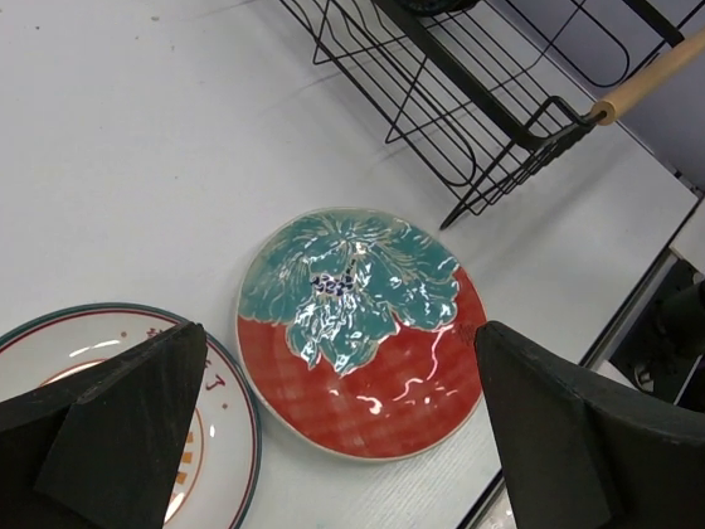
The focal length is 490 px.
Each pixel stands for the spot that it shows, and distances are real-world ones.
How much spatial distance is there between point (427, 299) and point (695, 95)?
1.669 feet

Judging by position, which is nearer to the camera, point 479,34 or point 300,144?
point 300,144

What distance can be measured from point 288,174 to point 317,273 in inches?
4.36

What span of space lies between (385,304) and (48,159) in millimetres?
303

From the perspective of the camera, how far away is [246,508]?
31.2 cm

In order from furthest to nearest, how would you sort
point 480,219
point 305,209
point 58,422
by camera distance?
point 480,219, point 305,209, point 58,422

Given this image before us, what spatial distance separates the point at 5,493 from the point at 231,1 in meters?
0.593

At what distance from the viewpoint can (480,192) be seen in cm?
52.9

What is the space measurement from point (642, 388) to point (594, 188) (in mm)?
246

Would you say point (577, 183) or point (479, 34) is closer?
point (577, 183)

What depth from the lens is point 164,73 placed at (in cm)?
48.0

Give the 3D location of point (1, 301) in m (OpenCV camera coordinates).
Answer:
(-0.246, 0.026, 0.346)

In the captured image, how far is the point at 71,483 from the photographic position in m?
0.081

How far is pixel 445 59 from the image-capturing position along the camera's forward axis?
1.223 ft

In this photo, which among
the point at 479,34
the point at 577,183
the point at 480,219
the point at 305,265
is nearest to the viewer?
the point at 305,265

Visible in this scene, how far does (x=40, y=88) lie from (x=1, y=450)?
466 millimetres

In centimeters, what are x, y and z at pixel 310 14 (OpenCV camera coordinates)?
(-5.0, -29.5, 58.4)

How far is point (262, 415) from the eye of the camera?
0.360m

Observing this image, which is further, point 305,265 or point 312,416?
point 305,265

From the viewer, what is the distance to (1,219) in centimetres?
37.2

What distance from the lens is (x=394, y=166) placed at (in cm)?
51.1

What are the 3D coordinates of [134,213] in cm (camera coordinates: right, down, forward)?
(-17.9, -4.2, 40.5)

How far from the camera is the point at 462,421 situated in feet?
1.233
